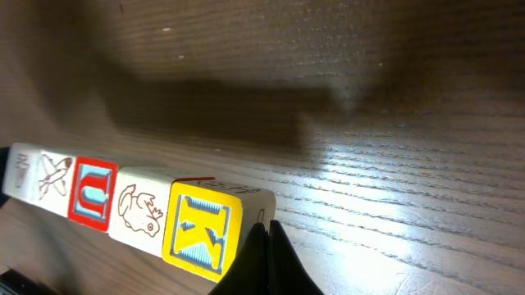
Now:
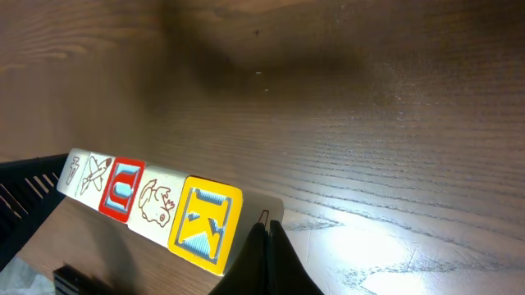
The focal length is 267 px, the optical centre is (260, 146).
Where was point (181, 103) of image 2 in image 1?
[82, 81]
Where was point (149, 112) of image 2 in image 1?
[48, 94]
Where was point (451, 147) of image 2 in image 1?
[462, 145]
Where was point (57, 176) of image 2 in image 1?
moved
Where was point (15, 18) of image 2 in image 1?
out of view
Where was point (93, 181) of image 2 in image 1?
moved
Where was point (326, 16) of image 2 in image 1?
out of view
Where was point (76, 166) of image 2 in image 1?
moved
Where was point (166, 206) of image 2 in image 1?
moved
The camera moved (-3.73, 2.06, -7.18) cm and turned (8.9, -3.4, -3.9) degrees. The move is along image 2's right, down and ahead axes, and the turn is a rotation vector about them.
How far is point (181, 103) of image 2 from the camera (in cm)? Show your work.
Same point in image 1: (82, 81)
Lens distortion: small
Corrected for the turn = (82, 81) rotated by (-8.9, 3.4, 3.9) degrees = (112, 115)
Parallax in x = 112 - 181 = -69 px
Pixels from centre = 112 - 260 = -148 px
Depth = (focal length · move right - pixels from centre · move ahead) / parallax = (267 · (-3.73) - (-148) · (-7.18)) / (-69) = (-995.91 - 1062.64) / (-69) = -2058.55 / (-69) = 29.8 cm
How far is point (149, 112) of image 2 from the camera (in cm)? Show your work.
Same point in image 1: (48, 94)
Lens distortion: small
Corrected for the turn = (48, 94) rotated by (-8.9, 3.4, 3.9) degrees = (79, 125)
Parallax in x = 79 - 149 = -70 px
Pixels from centre = 79 - 260 = -181 px
Depth = (focal length · move right - pixels from centre · move ahead) / parallax = (267 · (-3.73) - (-181) · (-7.18)) / (-70) = (-995.91 - 1299.58) / (-70) = -2295.49 / (-70) = 32.8 cm
